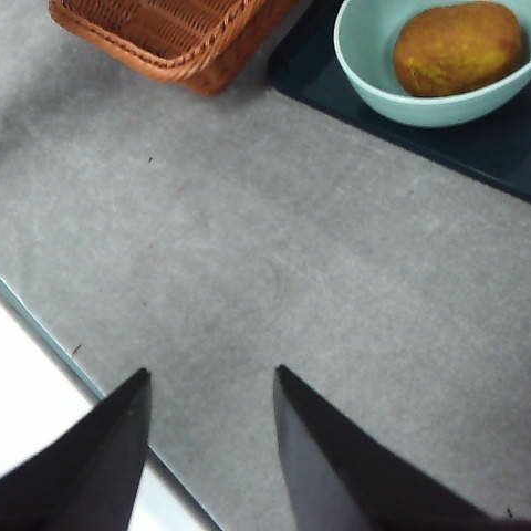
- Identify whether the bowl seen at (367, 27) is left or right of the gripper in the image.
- right
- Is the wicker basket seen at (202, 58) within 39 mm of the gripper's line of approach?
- no
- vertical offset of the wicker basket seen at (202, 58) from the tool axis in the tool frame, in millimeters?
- up by 80 mm
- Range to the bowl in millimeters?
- 323 mm
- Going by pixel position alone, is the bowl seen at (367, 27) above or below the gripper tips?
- above
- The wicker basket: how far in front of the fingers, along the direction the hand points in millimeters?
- 255 mm
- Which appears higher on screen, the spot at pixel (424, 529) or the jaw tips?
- the jaw tips
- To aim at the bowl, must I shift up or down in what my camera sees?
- up
